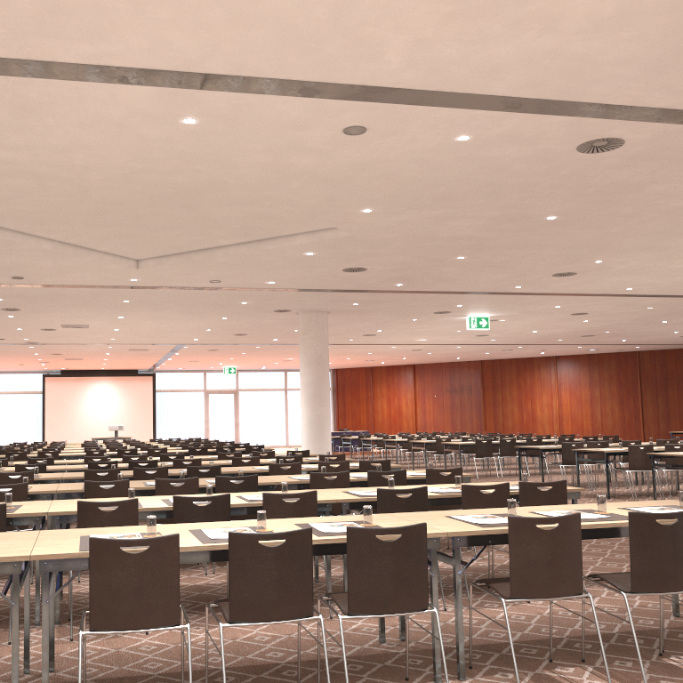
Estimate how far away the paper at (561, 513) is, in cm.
508.8
